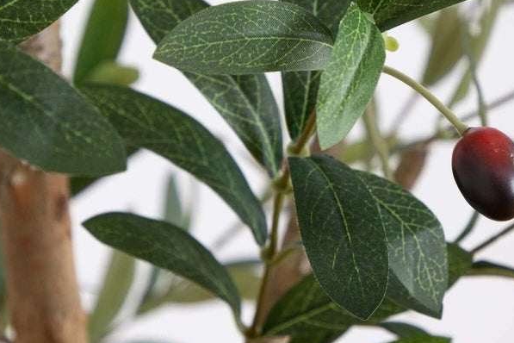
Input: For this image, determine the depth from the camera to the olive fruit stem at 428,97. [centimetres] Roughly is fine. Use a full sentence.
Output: From the viewpoint of this photo, the olive fruit stem at 428,97 is 37 centimetres away.
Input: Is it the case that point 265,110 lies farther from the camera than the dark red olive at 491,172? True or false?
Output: True.
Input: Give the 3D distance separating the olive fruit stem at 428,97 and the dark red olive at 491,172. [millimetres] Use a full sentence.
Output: The distance separating the olive fruit stem at 428,97 and the dark red olive at 491,172 is roughly 24 millimetres.
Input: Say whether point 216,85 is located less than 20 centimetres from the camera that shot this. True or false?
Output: False.
